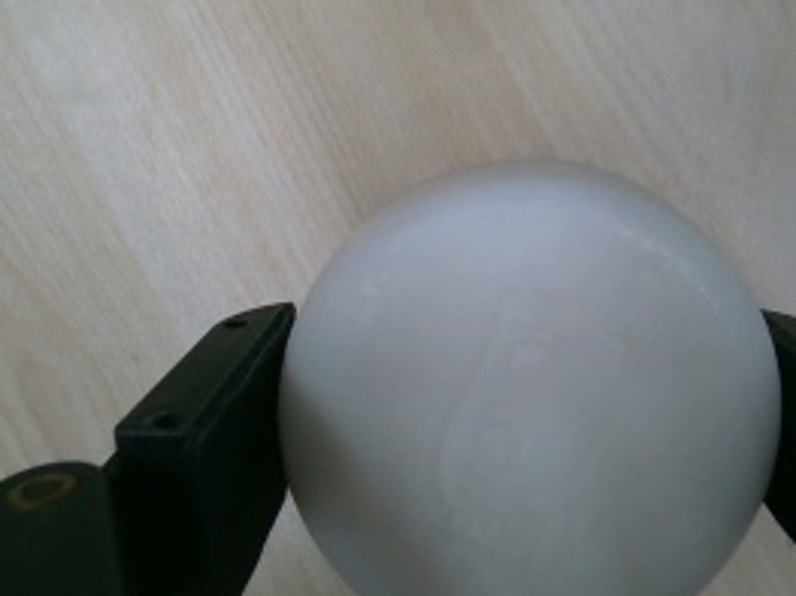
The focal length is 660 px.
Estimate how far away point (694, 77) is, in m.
0.143
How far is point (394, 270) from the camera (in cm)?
7.2
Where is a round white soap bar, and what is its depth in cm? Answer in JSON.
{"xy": [534, 385], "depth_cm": 7.1}
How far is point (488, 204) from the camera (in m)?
0.072
